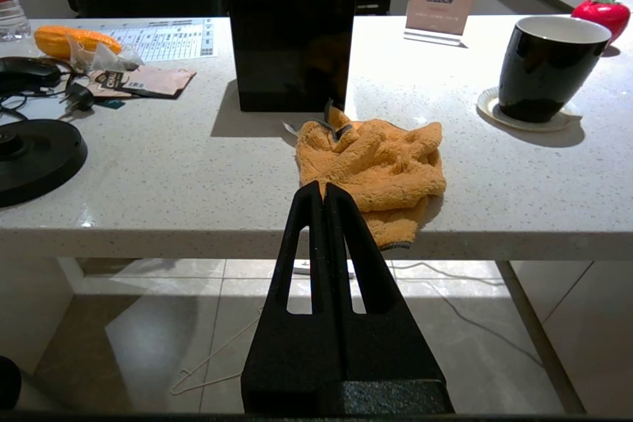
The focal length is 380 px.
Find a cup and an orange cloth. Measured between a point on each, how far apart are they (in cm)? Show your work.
Cup: at (558, 43), depth ≈ 39.0 cm
Orange cloth: at (375, 159), depth ≈ 37.6 cm
Gap across the image ≈ 22.5 cm
Depth gap = 39.0 - 37.6 = 1.4 cm
Distance = sqrt(gap across the image^2 + depth gap^2) = sqrt(22.5^2 + 1.4^2) = 22.5 cm
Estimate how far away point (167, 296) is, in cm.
139.4
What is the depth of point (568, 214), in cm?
34.5
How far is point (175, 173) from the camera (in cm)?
39.4
